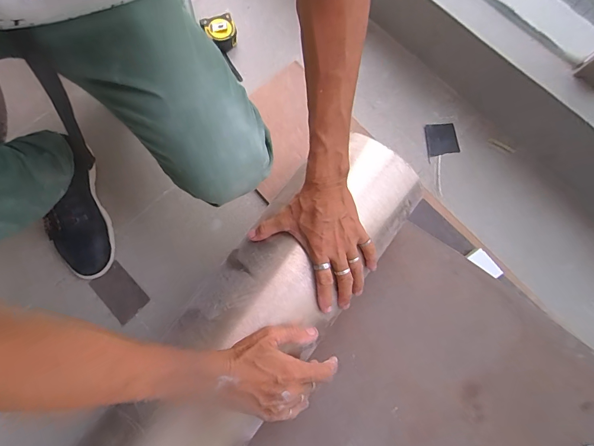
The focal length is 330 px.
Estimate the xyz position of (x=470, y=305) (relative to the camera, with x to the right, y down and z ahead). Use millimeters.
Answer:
(288, 139, 603)

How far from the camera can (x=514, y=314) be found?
607 mm

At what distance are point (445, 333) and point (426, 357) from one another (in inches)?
2.05

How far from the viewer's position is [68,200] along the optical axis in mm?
541

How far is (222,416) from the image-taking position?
405 mm

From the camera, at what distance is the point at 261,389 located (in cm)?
36.8

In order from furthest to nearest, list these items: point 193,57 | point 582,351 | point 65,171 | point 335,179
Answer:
1. point 582,351
2. point 65,171
3. point 335,179
4. point 193,57

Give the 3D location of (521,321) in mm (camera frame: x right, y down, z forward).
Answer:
(369, 163, 605)

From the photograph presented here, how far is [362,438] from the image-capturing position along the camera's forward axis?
20.98 inches

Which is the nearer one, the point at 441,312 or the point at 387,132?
the point at 441,312

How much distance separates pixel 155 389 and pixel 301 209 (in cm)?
25.6

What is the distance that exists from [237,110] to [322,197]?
146 millimetres

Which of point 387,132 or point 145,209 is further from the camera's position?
point 387,132

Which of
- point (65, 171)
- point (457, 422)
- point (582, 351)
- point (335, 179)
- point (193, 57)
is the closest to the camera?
point (193, 57)

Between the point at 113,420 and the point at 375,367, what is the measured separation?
1.285ft

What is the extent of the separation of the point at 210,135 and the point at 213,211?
30.1 cm

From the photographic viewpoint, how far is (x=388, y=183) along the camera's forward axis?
484mm

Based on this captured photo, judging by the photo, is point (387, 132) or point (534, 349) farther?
point (387, 132)

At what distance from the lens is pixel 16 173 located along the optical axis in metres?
0.410

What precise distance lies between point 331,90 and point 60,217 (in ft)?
1.649

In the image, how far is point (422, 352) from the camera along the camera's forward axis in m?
0.579

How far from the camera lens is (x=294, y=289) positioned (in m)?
0.435

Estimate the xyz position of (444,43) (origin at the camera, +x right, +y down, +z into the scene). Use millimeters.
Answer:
(281, -347, 685)
